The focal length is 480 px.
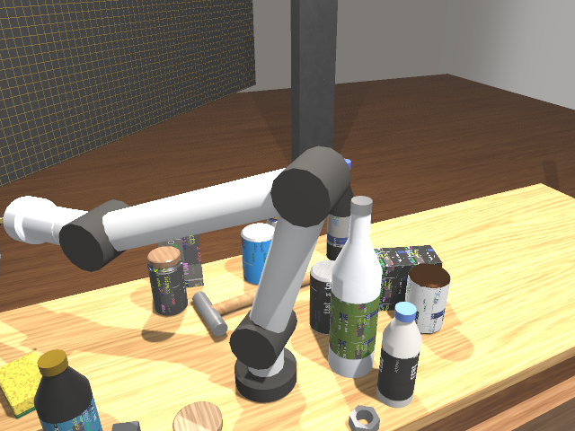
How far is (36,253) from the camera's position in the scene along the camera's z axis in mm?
2462

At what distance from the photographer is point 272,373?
2.409 feet

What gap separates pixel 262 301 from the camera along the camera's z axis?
2.185 ft

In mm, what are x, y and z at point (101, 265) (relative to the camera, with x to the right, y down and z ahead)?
(-252, 68, 674)

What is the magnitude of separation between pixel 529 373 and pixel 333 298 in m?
0.378

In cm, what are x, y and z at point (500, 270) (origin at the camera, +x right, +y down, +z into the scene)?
(47.3, 12.3, 103.4)

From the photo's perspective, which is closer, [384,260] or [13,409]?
[13,409]

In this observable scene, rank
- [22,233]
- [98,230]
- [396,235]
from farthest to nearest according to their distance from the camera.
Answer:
[396,235] → [22,233] → [98,230]

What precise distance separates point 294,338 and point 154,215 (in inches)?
14.17

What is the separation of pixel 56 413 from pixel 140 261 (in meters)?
1.857

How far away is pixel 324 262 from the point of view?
2.800 ft

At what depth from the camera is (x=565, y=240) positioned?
1147 millimetres

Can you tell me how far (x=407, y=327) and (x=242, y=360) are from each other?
0.247m

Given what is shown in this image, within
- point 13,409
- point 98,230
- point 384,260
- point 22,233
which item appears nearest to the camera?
point 98,230

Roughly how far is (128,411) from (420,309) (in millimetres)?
495

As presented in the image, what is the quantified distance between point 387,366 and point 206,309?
1.191 feet

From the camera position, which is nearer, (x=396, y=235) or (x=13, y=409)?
(x=13, y=409)

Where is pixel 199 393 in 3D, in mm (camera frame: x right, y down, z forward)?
(-134, 275, 755)

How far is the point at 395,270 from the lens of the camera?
87.8 cm

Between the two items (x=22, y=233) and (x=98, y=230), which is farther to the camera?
(x=22, y=233)

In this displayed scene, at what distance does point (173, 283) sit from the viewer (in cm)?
88.8

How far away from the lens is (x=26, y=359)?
79.0 cm

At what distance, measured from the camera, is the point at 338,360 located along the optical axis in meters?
0.767
